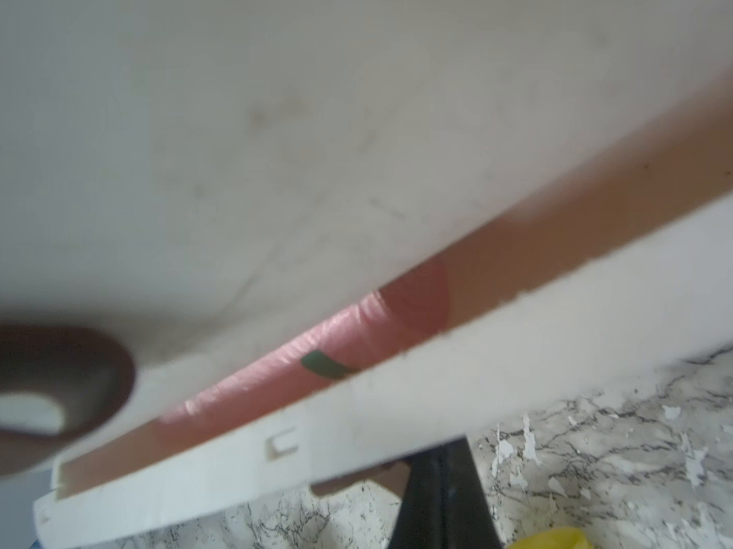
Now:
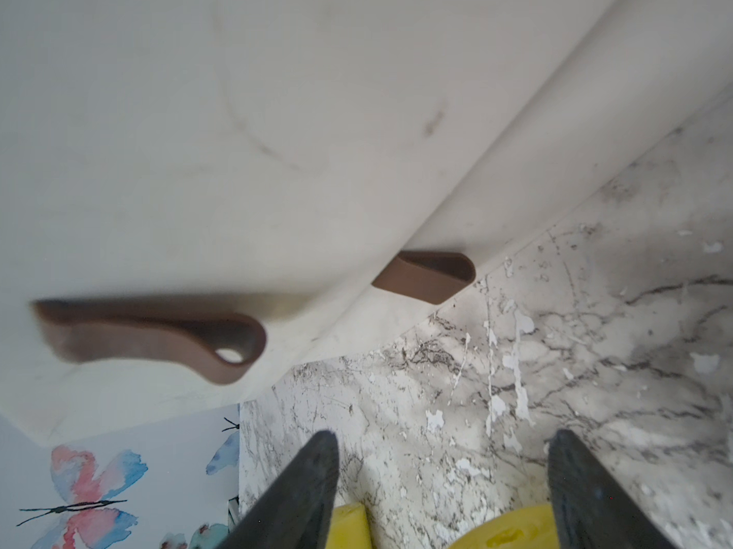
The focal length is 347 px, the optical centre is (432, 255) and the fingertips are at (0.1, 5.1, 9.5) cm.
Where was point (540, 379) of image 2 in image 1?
[548, 426]
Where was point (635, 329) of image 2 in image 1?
[626, 388]
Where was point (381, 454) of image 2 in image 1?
[358, 506]
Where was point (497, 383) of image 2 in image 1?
[505, 429]
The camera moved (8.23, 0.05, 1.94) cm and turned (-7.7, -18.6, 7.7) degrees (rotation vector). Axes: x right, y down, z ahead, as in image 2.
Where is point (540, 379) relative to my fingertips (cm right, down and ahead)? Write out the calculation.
In image 1: (548, 426)
Lens distortion: small
Without the rotation = (548, 426) rotated by (7.7, 18.6, -7.7) degrees = (706, 371)
Parallax in x = 706 - 540 = 166 px
Pixels from centre = 706 - 432 = 274 px
Depth = (focal length * move right - pixels from centre * move ahead) / parallax = (347 * 8.23 - 274 * 1.94) / 166 = (2855.81 - 531.56) / 166 = 2324.25 / 166 = 14.0 cm
Right of the camera: about 4.4 cm
Down from the camera: about 4.7 cm
Offset = (right, down, depth) - fingertips = (4.4, 4.7, 14.0) - (0.1, 5.1, 9.5) = (4.3, -0.4, 4.5) cm
Between the fingers? no
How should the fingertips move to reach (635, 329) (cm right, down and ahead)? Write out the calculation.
In image 1: (626, 388)
Lens distortion: small
Without the rotation = (626, 388) rotated by (7.7, 18.6, -7.7) degrees = (819, 326)
Parallax in x = 819 - 635 = 184 px
Pixels from centre = 819 - 432 = 387 px
Depth = (focal length * move right - pixels from centre * move ahead) / parallax = (347 * 8.23 - 387 * 1.94) / 184 = (2855.81 - 750.78) / 184 = 2105.03 / 184 = 11.4 cm
Right of the camera: about 6.7 cm
Down from the camera: about 2.3 cm
Offset = (right, down, depth) - fingertips = (6.7, 2.3, 11.4) - (0.1, 5.1, 9.5) = (6.6, -2.8, 1.9) cm
Between the fingers? no
